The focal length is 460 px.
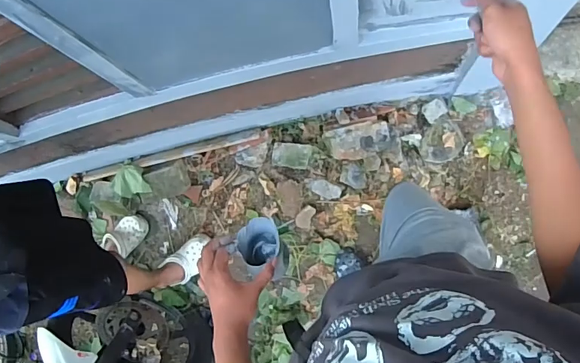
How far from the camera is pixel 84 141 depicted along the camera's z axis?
136.7cm

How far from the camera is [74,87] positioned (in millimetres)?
979

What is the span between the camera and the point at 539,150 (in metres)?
0.43

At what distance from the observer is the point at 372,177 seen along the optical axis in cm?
147.2

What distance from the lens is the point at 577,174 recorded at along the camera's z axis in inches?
16.25

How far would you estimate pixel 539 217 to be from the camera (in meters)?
0.43

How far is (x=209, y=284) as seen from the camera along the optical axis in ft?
2.17

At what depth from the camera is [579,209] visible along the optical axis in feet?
1.31

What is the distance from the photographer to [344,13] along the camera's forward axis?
82.2cm
